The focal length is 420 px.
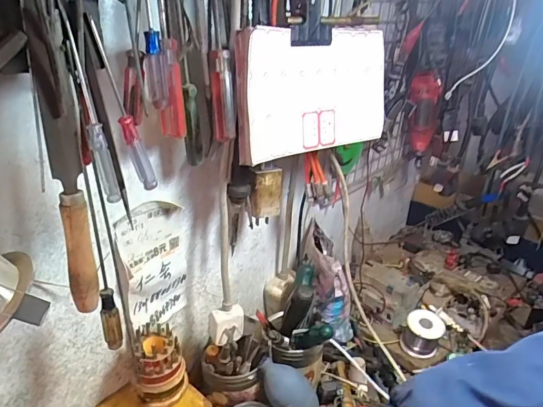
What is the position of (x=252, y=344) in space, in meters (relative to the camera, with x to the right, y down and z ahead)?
(-0.025, 0.189, 0.556)

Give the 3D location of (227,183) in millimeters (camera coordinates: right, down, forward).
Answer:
(-46, -21, 436)

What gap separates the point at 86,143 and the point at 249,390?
1.212 feet

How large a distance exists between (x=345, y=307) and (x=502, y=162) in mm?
418

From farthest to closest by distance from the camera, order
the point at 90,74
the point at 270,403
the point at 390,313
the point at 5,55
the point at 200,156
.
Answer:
the point at 390,313 > the point at 270,403 > the point at 200,156 > the point at 90,74 > the point at 5,55

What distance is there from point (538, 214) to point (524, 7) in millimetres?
381

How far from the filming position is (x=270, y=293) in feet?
2.105

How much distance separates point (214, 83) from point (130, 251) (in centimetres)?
18.4

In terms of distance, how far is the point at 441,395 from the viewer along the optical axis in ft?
1.062

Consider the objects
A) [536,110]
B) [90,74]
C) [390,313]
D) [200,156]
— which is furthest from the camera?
[536,110]

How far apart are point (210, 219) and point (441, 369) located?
0.938 ft

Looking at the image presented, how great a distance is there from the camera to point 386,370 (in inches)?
24.36

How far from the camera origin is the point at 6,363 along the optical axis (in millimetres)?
356

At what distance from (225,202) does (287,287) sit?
0.234 meters

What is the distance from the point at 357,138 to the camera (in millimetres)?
500

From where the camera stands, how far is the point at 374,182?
80.5 cm

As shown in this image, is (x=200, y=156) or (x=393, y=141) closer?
(x=200, y=156)

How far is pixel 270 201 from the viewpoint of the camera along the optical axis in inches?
18.74

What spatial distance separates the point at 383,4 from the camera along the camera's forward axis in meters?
0.648

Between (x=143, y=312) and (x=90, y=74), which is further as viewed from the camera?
(x=143, y=312)

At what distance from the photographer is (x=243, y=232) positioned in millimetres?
561

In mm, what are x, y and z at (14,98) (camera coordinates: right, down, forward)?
(-186, -76, 299)

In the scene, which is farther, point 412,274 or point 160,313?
point 412,274
